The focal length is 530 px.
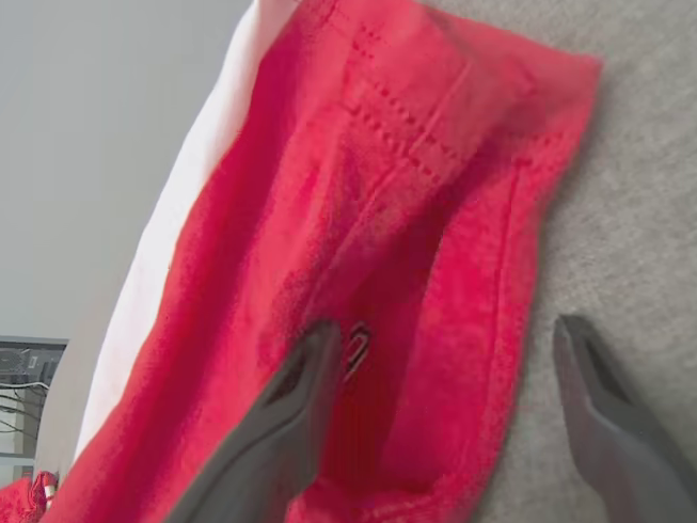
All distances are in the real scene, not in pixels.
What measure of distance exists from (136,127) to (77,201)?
6.24 inches

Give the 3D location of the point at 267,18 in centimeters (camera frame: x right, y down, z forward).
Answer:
(-2.2, -6.6, 14.6)

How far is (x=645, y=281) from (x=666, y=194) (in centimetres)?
1.8

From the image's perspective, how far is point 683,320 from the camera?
8.8 cm

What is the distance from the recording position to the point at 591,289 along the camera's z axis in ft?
0.340

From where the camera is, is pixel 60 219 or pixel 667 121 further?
pixel 60 219

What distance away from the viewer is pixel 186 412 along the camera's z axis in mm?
154

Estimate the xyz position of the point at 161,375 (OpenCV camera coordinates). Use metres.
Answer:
(-0.050, 0.031, 0.154)

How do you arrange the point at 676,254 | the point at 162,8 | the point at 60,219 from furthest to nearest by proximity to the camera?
the point at 60,219 → the point at 162,8 → the point at 676,254

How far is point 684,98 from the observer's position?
94mm

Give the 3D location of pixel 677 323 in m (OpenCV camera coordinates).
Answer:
(0.060, 0.012, 0.089)

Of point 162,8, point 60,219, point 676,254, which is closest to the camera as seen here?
point 676,254

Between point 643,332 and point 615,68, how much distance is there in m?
0.060

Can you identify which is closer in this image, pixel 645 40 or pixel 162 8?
pixel 645 40

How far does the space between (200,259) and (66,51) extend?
0.486m

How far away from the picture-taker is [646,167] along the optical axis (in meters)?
0.099

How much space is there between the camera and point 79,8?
498 mm

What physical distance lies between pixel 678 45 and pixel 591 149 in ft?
0.090

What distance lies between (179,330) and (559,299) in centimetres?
10.3

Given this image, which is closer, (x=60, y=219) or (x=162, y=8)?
(x=162, y=8)

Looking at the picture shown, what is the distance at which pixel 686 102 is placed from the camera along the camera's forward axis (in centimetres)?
9.4

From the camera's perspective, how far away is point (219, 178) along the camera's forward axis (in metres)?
0.156

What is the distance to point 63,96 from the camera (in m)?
0.586
